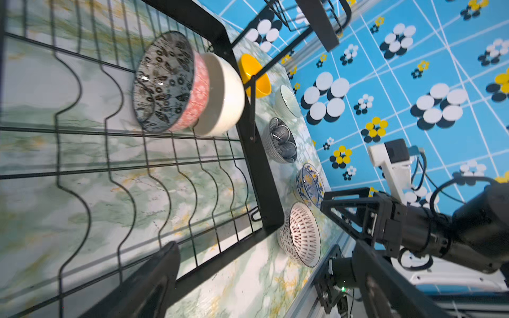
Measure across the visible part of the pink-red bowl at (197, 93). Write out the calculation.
Real span ≈ 7.8 cm
Edges: (183, 128), (205, 64)
Span in the image = sqrt((205 - 183)^2 + (128 - 64)^2) = 68 px
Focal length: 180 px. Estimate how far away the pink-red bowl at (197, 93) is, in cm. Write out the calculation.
Distance from the camera = focal length * real span / span in the image = 180 * 7.8 / 68 = 20.6 cm
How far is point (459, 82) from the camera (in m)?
0.558
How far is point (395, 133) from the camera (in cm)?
65.2
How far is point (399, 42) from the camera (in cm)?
65.0
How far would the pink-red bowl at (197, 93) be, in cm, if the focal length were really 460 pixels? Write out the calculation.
Distance from the camera = focal length * real span / span in the image = 460 * 7.8 / 68 = 52.8 cm
